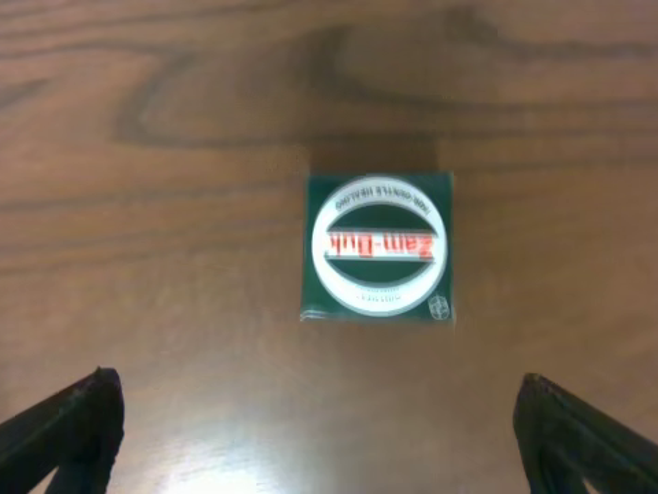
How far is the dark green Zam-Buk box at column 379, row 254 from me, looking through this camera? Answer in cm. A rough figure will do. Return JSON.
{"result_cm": 19}
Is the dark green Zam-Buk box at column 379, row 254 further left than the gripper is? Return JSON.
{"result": false}
